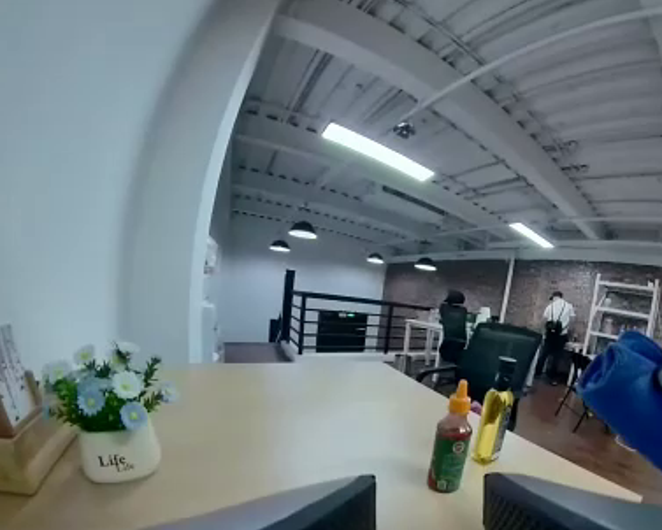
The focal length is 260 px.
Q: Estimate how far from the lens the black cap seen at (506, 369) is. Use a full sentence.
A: The z-distance from the camera to the black cap seen at (506, 369) is 1.1 ft.
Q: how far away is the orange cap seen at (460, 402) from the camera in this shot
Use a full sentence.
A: The orange cap seen at (460, 402) has a depth from the camera of 1.0 ft.
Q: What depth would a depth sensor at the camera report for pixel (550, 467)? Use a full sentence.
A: The depth of pixel (550, 467) is 0.9 ft.
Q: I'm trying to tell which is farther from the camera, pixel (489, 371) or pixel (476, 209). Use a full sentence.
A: Comparing pixel (476, 209) and pixel (489, 371), the more distant object is pixel (476, 209).
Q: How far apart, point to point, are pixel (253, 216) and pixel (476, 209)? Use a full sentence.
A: The distance of pixel (253, 216) from pixel (476, 209) is about 15.4 ft.
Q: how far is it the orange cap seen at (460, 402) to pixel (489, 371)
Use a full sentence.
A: The distance from the orange cap seen at (460, 402) to pixel (489, 371) is 4.1 ft.
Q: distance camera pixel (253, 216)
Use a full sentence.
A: By my estimate, pixel (253, 216) is 20.9 ft from the camera.
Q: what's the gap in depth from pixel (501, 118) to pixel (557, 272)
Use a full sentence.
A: The depth of pixel (557, 272) minus the depth of pixel (501, 118) comes out to 5.3 ft.
